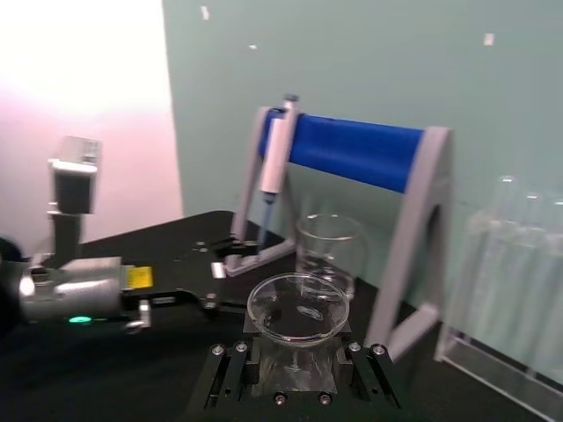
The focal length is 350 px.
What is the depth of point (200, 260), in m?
0.362
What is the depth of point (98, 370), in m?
0.391
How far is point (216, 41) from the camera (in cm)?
74.7
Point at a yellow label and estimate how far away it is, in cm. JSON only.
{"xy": [139, 276], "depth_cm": 33.0}
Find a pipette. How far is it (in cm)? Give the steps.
Position in the image: (280, 140)
Edge pixels: (262, 173), (284, 177)
Span in pixels = √((284 − 262)² + (177 − 173)²) = 22 px
Physical span ≈ 3.1 cm
Depth = focal length × physical span / span in pixels = 350 × 3.1 / 22 = 49.3 cm
